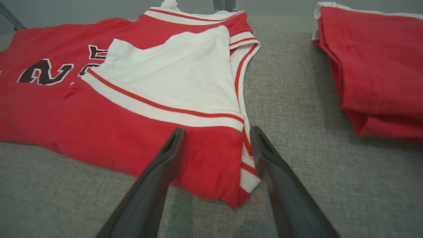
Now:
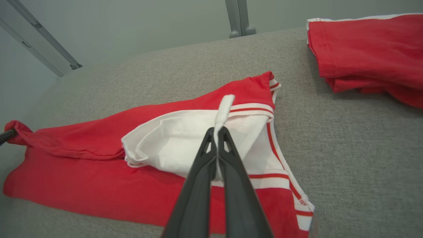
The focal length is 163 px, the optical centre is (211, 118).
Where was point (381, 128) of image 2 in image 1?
[422, 209]
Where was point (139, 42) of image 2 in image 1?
[100, 8]
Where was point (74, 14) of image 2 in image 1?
out of view
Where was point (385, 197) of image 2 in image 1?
out of view
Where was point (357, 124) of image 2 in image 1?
[389, 198]
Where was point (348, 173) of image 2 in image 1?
out of view
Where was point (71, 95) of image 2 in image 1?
out of view
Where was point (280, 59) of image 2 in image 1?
[270, 58]
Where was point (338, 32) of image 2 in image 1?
[367, 29]
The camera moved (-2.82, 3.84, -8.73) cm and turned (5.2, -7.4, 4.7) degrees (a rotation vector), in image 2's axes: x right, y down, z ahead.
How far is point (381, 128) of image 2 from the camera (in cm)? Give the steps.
In image 1: (422, 209)
Lens distortion: too large to triangulate
Depth by eye ~ 14.9 cm
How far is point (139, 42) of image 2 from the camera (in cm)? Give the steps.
In image 1: (100, 8)
Lens distortion: too large to triangulate
Depth by eye ~ 74.6 cm
